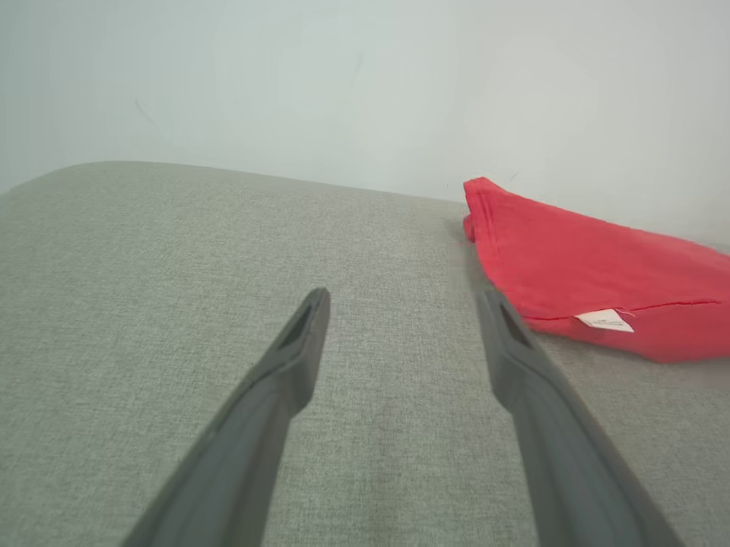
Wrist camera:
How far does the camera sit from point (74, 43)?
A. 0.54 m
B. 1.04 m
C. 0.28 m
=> A. 0.54 m
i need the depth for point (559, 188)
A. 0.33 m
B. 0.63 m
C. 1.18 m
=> B. 0.63 m
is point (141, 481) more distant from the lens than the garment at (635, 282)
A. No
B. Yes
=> A. No
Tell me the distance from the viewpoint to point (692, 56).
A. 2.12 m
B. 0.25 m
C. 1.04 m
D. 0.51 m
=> D. 0.51 m
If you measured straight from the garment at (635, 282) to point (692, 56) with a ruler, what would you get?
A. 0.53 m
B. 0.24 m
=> A. 0.53 m
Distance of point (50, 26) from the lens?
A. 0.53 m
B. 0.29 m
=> A. 0.53 m
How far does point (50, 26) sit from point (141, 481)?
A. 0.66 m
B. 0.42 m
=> A. 0.66 m
